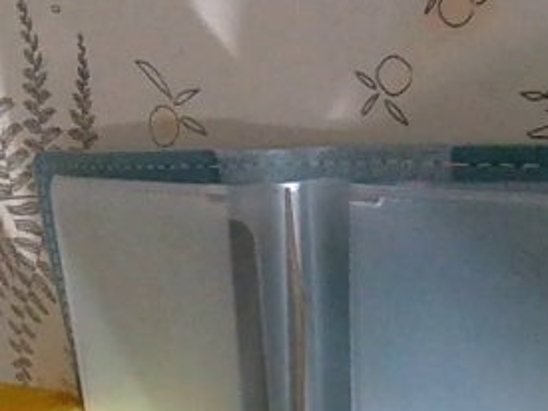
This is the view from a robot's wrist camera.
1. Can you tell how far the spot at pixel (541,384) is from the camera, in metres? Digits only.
0.095
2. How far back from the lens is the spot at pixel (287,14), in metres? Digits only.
0.123
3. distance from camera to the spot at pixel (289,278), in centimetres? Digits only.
11.8
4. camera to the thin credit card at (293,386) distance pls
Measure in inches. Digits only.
4.6
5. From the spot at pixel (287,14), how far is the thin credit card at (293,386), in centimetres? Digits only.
5.7
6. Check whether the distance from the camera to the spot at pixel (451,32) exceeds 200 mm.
no
